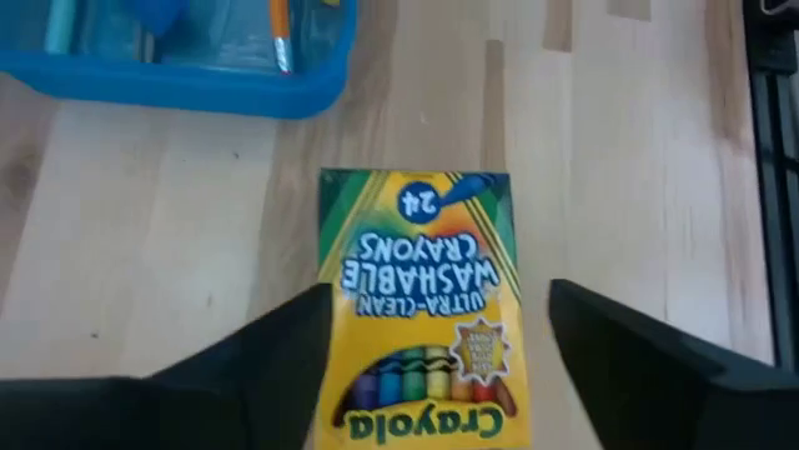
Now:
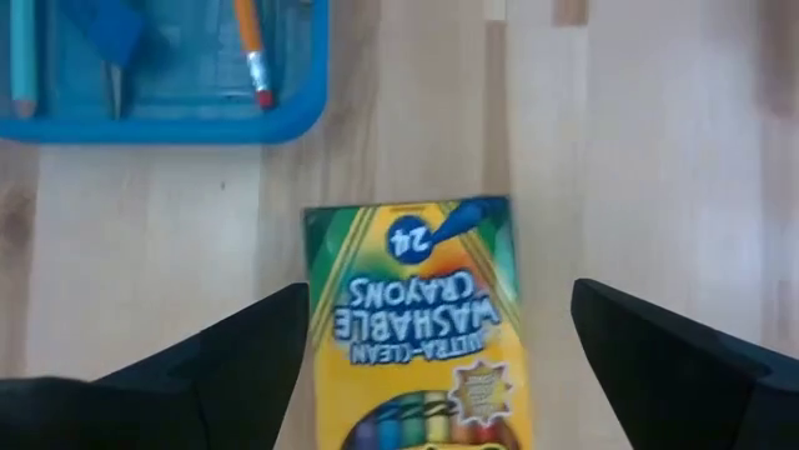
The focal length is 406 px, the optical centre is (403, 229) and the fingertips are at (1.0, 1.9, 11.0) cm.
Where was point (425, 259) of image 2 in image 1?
[432, 220]
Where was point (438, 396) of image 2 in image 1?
[440, 352]
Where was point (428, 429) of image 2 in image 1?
[429, 384]
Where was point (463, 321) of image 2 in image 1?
[466, 280]
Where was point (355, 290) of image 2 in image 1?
[365, 244]
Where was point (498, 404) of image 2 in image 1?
[497, 363]
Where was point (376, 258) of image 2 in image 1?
[387, 216]
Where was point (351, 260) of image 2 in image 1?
[363, 216]
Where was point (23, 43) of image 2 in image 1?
[64, 2]
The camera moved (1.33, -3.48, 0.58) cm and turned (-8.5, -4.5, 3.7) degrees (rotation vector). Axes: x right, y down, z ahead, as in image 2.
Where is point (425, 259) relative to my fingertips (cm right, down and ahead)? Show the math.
In image 1: (432, 220)
Lens distortion: small
With the camera's turn undone = (432, 220) rotated by (8.5, 4.5, -3.7) degrees = (462, 156)
Disparity in y = 156 - 259 = -103 px
Pixels from centre = 156 - 229 = -73 px
Depth = (focal length · move down - pixels from centre · move ahead) / disparity = (406 · (-3.48) - (-73) · 0.58) / (-103) = (-1412.88 - (-42.34)) / (-103) = -1370.54 / (-103) = 13.3 cm
Right of the camera = (x - centre x) · depth / focal length = (425 - 403) · 13.3 / 406 = 0.7 cm
Down from the camera = (y - centre y) · depth / focal length = (259 - 229) · 13.3 / 406 = 1.0 cm
From the fingertips = (right, down, depth) - fingertips = (0.7, 1.0, 13.3) - (1.0, 1.9, 11.0) = (-0.3, -0.9, 2.3) cm
Between the fingers? no
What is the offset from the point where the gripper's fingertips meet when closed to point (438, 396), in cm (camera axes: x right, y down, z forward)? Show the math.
In image 1: (440, 352)
Lens distortion: small
With the camera's turn undone = (440, 352) rotated by (8.5, 4.5, -3.7) degrees = (477, 286)
Disparity in y = 286 - 396 = -110 px
Pixels from centre = 286 - 229 = 57 px
Depth = (focal length · move down - pixels from centre · move ahead) / disparity = (406 · (-3.48) - 57 · 0.58) / (-110) = (-1412.88 - 33.06) / (-110) = -1445.94 / (-110) = 13.1 cm
Right of the camera = (x - centre x) · depth / focal length = (438 - 403) · 13.1 / 406 = 1.1 cm
Down from the camera = (y - centre y) · depth / focal length = (396 - 229) · 13.1 / 406 = 5.4 cm
From the fingertips = (right, down, depth) - fingertips = (1.1, 5.4, 13.1) - (1.0, 1.9, 11.0) = (0.1, 3.5, 2.1) cm
Between the fingers? no
